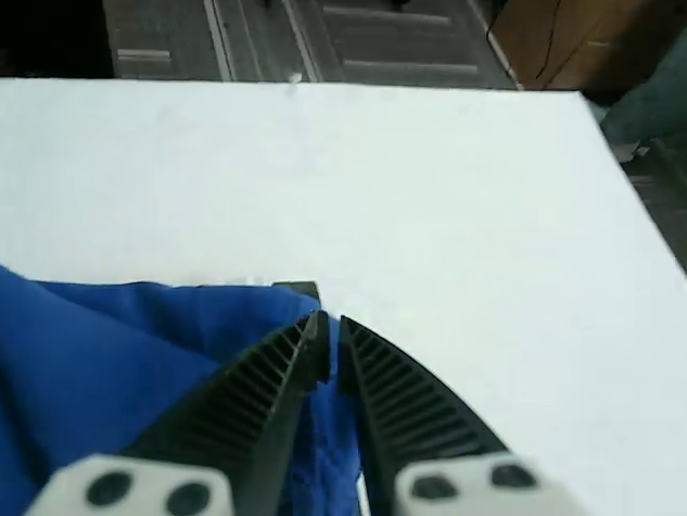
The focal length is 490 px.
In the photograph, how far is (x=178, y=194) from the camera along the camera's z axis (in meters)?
0.253

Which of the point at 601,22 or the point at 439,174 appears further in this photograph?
the point at 601,22

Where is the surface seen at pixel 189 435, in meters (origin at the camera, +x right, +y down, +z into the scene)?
(-0.027, 0.031, 0.087)

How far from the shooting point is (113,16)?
1241 mm

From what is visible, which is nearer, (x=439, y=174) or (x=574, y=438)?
(x=574, y=438)

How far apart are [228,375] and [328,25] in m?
1.520

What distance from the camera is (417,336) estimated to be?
0.822ft

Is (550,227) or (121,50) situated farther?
(121,50)

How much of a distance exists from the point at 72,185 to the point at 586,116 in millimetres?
361

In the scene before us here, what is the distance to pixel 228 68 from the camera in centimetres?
125.8

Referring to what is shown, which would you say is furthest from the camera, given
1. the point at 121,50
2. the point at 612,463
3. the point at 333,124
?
the point at 121,50

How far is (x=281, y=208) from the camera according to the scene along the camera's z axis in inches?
10.49

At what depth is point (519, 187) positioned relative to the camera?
325mm

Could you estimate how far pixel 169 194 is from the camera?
25.2cm

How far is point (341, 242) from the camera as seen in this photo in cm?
26.6

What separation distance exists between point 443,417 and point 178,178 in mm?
208

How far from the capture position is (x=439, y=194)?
0.303 metres

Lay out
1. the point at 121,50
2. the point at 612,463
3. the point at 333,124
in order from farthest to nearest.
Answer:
the point at 121,50 → the point at 333,124 → the point at 612,463

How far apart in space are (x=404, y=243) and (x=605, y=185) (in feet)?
0.576

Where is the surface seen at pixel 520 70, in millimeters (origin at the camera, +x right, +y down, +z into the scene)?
(548, -582, 1510)

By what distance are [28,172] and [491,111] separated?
292 millimetres

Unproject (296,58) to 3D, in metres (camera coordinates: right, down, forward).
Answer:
(-0.127, -0.547, 1.347)

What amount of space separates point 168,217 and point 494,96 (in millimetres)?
254
